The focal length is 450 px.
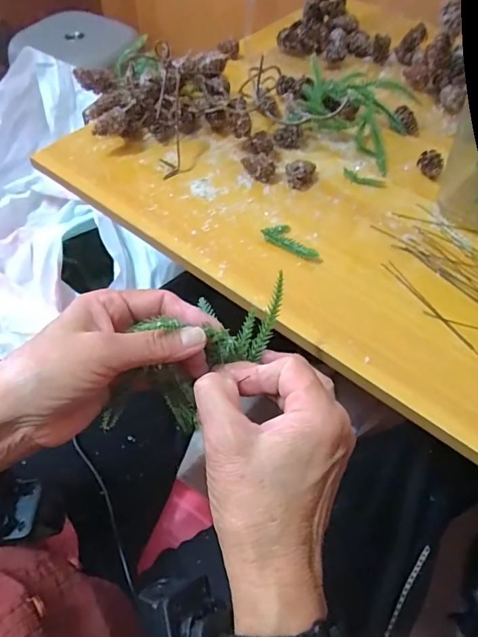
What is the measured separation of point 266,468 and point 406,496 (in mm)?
244

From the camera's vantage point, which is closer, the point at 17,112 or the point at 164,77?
the point at 164,77

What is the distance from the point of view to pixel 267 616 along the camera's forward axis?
19.2 cm

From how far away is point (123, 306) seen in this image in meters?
0.270

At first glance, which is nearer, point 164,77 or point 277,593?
point 277,593

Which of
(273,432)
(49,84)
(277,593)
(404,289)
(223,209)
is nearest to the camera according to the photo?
(277,593)

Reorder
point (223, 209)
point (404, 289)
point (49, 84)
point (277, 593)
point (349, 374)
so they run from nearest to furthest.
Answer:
point (277, 593), point (349, 374), point (404, 289), point (223, 209), point (49, 84)

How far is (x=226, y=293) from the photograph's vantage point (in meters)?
0.383

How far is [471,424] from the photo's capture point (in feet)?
1.052

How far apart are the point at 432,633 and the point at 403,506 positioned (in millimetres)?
413

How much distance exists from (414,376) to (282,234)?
0.168m

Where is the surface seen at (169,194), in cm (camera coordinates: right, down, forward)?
(-6.8, -12.2, 44.6)

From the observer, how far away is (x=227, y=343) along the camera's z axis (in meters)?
0.274

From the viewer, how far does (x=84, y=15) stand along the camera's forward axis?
3.655 feet

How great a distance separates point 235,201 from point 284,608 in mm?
345

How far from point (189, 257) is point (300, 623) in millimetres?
287

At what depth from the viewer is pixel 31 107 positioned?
2.779ft

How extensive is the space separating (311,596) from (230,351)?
133 millimetres

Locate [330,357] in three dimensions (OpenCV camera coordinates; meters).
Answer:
(0.070, 0.030, 0.347)

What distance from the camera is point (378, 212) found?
1.431 ft

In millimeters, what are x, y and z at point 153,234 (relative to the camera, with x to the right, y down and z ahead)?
(-79, -78, 420)

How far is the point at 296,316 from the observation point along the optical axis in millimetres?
361

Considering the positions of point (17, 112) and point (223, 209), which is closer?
point (223, 209)
